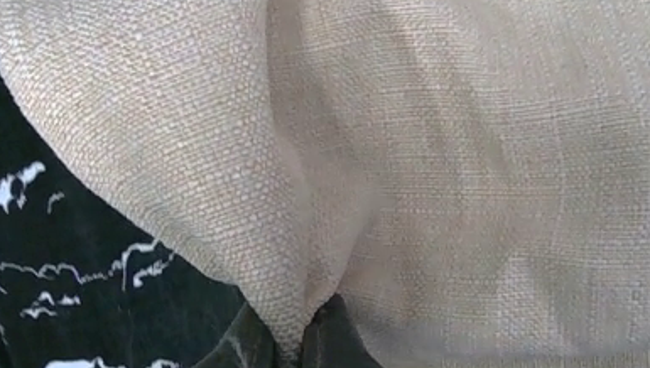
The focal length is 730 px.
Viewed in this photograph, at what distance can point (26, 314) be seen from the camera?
24.7cm

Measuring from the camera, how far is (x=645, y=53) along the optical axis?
5.85 inches

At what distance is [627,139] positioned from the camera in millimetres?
149

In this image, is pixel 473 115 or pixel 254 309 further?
pixel 473 115

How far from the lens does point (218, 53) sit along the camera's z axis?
5.15 inches

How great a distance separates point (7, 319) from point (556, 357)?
0.18m

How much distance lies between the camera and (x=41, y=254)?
0.788ft

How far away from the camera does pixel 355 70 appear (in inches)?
6.71

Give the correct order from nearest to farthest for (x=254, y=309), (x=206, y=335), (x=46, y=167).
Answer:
(x=254, y=309), (x=206, y=335), (x=46, y=167)

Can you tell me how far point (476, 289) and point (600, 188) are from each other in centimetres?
3.4

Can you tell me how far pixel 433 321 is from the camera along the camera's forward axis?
0.549 ft

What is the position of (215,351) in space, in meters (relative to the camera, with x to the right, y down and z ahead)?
(-0.016, 0.025, 0.109)

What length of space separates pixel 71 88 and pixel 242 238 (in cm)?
4.1

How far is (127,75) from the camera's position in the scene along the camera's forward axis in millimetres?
130

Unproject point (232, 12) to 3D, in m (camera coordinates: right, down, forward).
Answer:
(-0.017, -0.030, 0.133)

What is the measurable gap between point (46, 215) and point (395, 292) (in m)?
0.13

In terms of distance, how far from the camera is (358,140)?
172mm

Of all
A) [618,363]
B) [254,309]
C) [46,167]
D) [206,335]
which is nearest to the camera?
[254,309]

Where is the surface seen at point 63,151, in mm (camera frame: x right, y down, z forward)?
(-49, -6, 139)

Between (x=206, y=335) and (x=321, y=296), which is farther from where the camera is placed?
(x=206, y=335)

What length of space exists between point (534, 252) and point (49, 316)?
0.16 meters

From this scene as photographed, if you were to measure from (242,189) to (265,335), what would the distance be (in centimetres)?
2.8
